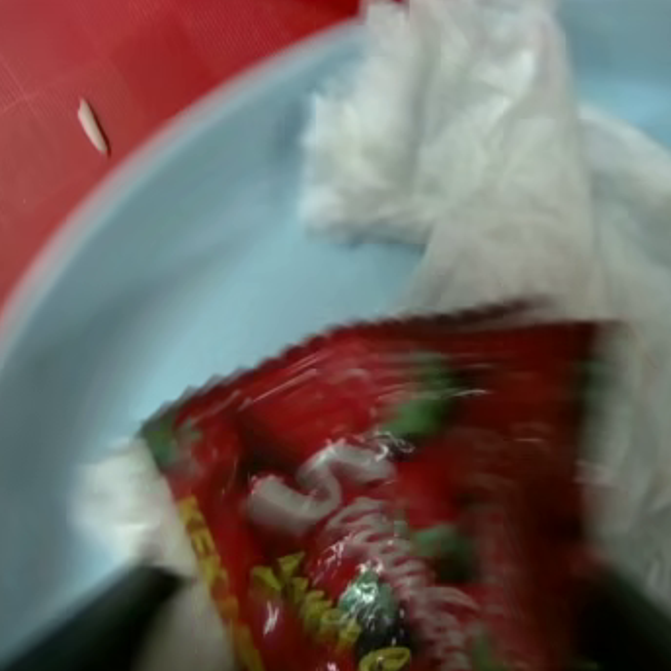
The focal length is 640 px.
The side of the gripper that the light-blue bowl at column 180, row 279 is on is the left.
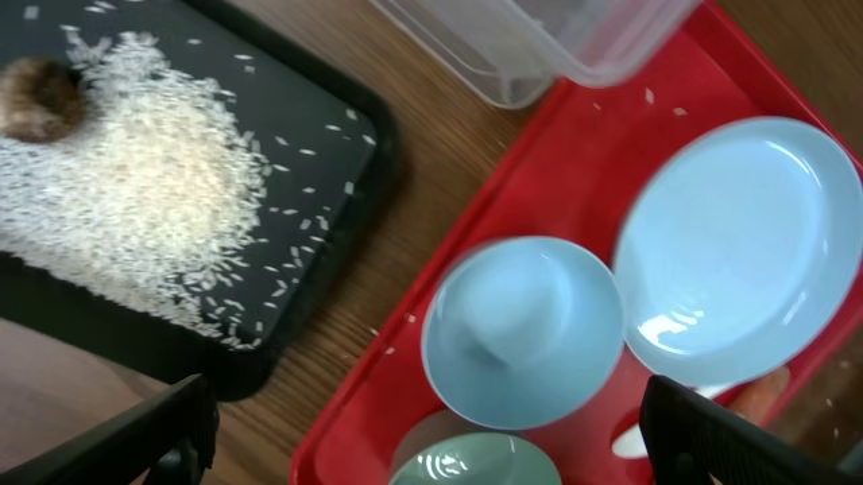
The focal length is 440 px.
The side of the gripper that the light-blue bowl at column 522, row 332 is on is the right.
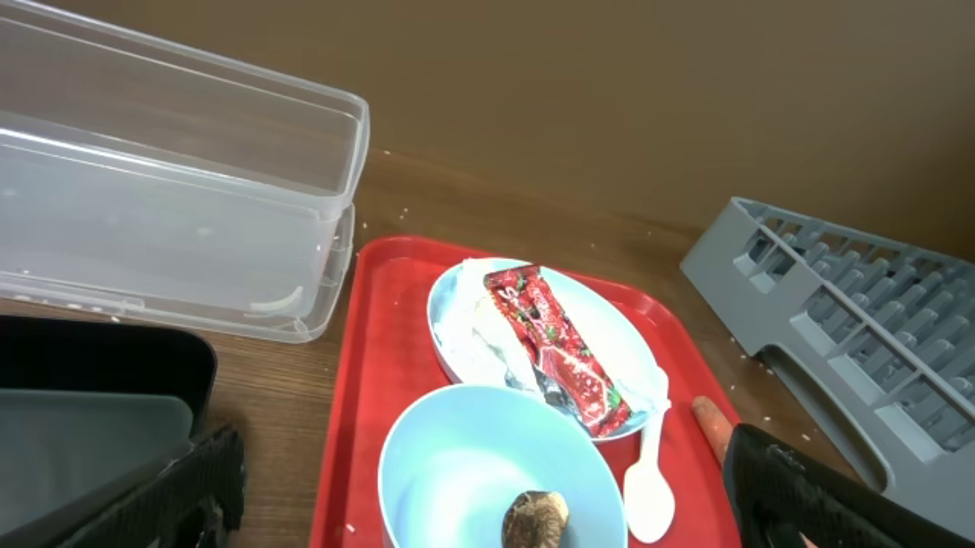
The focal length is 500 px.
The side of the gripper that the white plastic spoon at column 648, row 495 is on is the right.
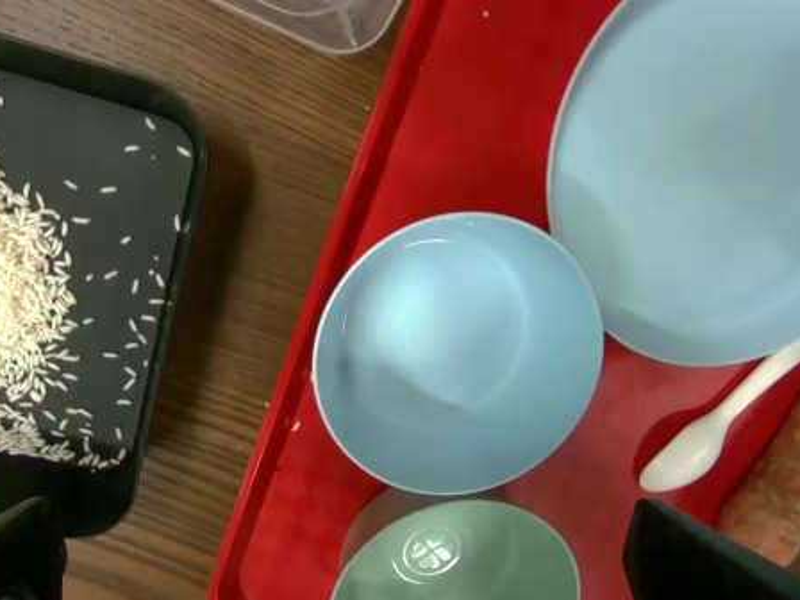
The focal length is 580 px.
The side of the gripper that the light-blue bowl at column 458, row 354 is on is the right.
